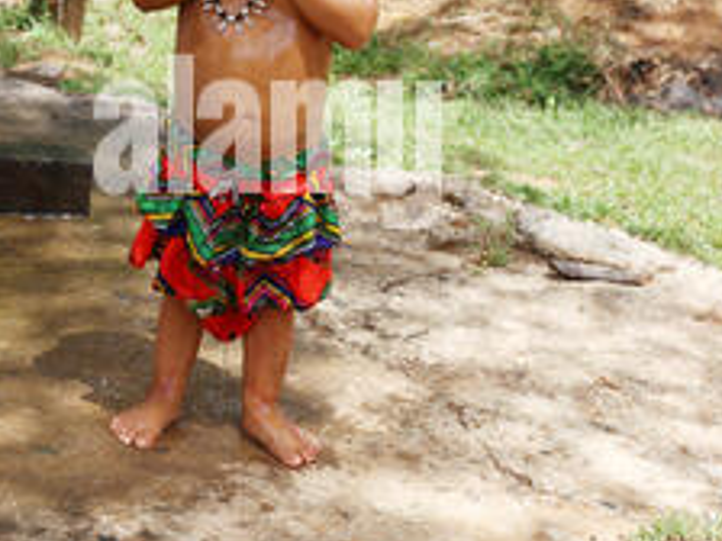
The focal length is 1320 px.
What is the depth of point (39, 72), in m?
6.051
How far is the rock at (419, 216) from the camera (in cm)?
449.6
